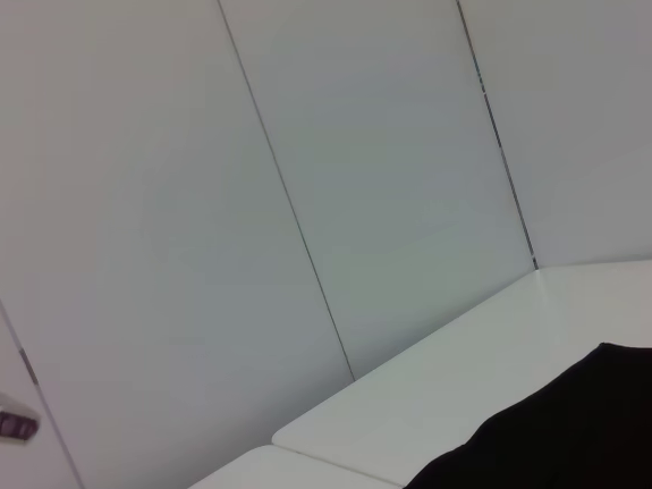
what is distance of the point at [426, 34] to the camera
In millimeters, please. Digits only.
1072

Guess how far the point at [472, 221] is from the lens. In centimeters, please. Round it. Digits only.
112

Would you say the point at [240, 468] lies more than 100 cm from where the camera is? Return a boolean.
false

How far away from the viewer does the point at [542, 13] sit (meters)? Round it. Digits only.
1.01

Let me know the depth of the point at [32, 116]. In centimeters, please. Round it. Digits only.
78

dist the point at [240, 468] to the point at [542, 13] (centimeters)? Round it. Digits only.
75

